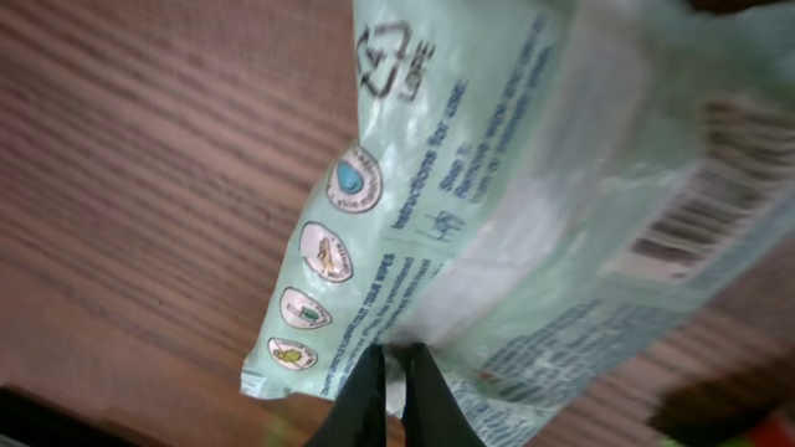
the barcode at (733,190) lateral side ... Right
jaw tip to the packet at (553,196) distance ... 2 in
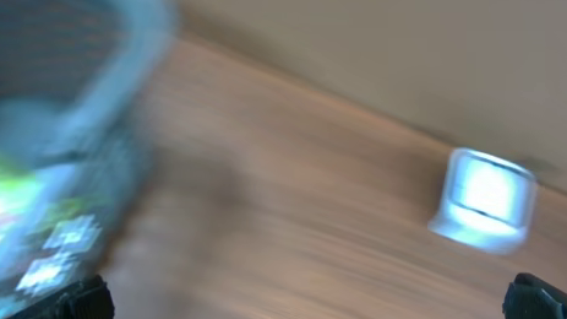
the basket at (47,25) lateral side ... Left
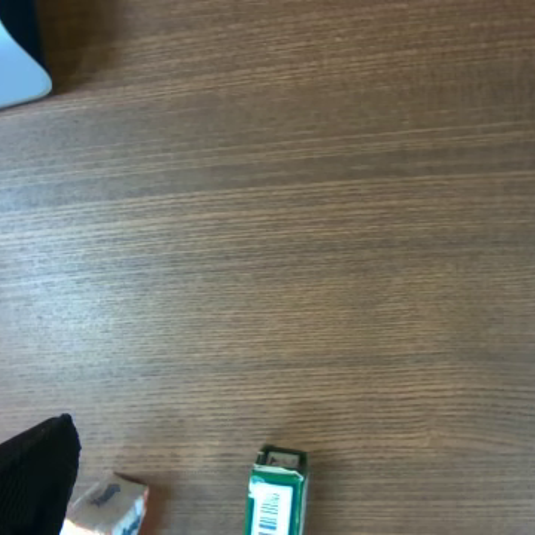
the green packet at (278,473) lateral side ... Left
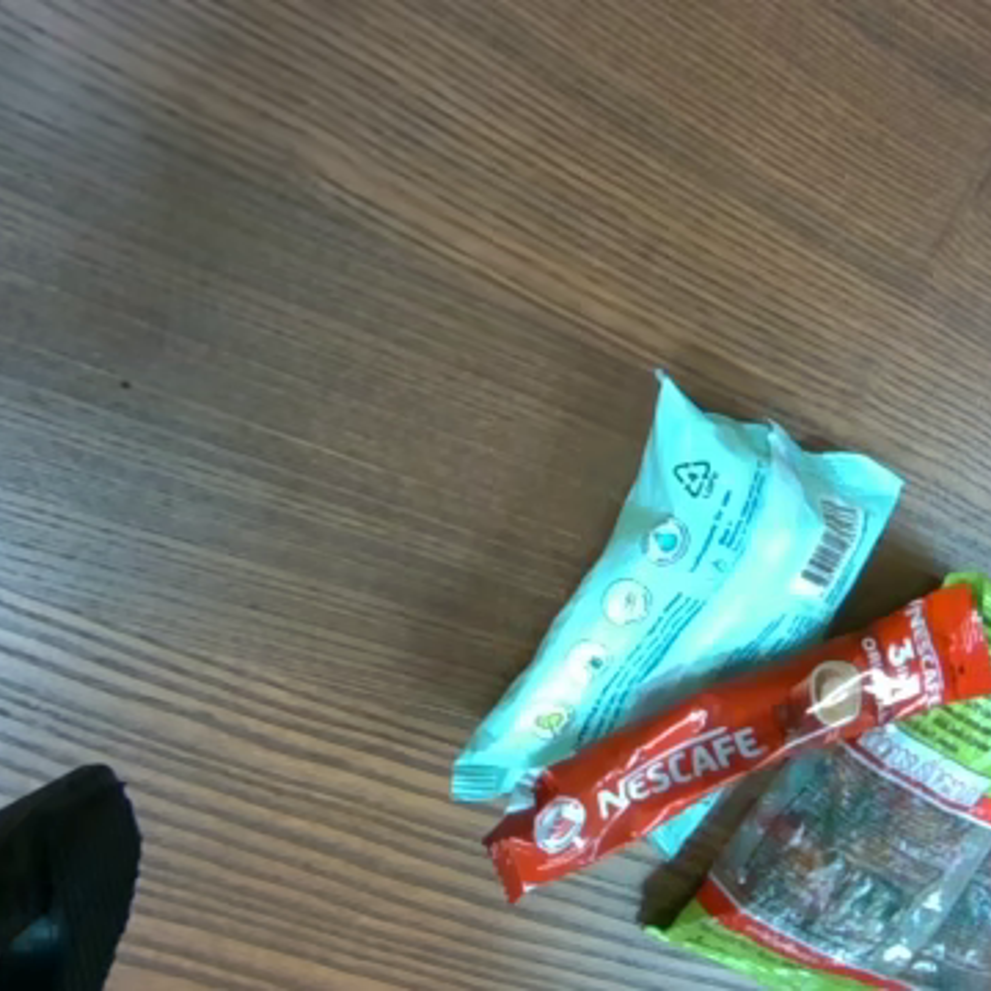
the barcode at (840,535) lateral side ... Right
